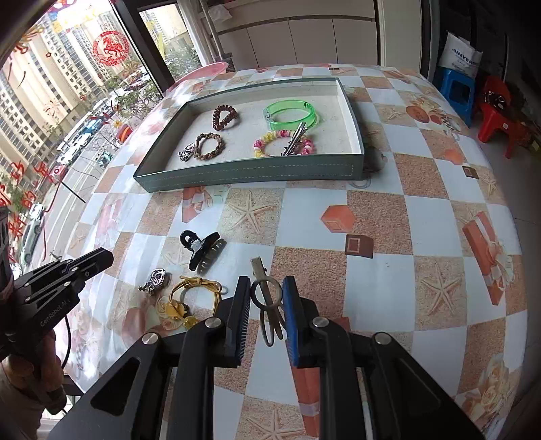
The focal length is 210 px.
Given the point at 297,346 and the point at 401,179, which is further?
the point at 401,179

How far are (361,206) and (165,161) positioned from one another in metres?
0.291

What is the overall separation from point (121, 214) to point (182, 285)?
0.181 metres

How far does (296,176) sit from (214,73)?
4.120 feet

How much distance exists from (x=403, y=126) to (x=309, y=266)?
0.817 ft

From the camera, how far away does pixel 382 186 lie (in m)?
0.189

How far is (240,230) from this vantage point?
20.3 centimetres

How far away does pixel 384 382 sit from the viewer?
1.79 inches

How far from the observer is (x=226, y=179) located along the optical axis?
0.230 m

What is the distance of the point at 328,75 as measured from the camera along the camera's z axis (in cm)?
33.9

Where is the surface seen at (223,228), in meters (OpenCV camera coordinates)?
(-0.042, -0.003, 0.209)

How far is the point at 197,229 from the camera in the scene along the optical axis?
21.7 centimetres

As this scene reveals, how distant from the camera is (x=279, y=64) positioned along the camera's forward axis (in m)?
1.149

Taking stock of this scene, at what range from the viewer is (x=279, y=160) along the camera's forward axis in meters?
0.191

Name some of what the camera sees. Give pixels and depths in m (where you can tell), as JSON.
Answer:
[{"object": "yellow hair tie", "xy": [193, 298]}, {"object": "table", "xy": [406, 220], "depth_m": 0.166}, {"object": "silver brooch", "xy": [154, 279], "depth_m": 0.196}, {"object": "grey-green tray", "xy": [257, 171], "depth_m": 0.210}, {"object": "metal hair clip", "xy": [267, 298], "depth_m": 0.125}, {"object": "green bangle", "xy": [291, 113]}]

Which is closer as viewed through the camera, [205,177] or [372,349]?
[372,349]

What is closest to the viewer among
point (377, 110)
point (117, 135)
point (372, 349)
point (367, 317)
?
point (372, 349)

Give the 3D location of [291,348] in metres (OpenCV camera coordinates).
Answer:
(0.011, 0.046, 0.073)
